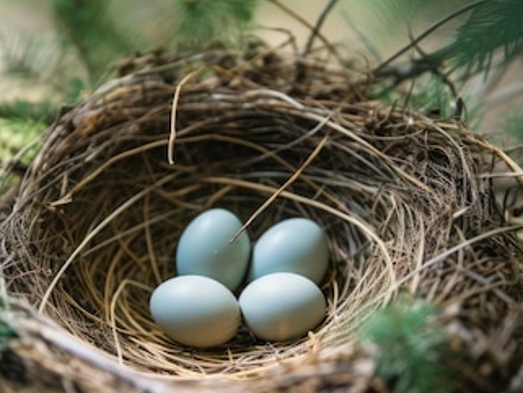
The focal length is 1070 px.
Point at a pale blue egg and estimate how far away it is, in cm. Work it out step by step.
Location: (196, 310)
Endpoints: (150, 297), (240, 323)
Span in pixels = √((240 − 150)² + (323 − 297)²) = 94 px
Physical span ≈ 3.0 cm
Distance from the camera = focal length × physical span ÷ span in pixels = 1070 × 3.0 ÷ 94 = 34.1 cm
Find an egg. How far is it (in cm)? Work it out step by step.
Location: (282, 305)
Endpoints: (240, 307), (325, 304)
Span in pixels = √((325 − 240)² + (307 − 304)²) = 85 px
Physical span ≈ 2.8 cm
Distance from the camera = focal length × physical span ÷ span in pixels = 1070 × 2.8 ÷ 85 = 35.2 cm
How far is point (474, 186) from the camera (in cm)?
32.0
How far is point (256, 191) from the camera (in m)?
0.389
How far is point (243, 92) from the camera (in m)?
0.365
